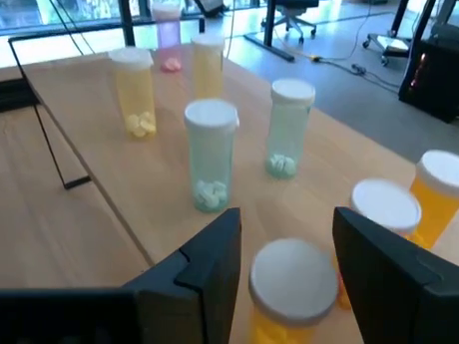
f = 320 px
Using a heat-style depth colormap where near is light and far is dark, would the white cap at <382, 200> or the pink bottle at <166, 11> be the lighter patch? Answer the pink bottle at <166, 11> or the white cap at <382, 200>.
The white cap.
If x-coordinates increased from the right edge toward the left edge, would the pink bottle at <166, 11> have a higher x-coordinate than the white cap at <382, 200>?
Yes.
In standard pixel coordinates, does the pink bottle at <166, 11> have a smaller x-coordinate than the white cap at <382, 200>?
Yes.
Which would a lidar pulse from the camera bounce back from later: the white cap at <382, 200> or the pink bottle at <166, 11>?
The pink bottle.
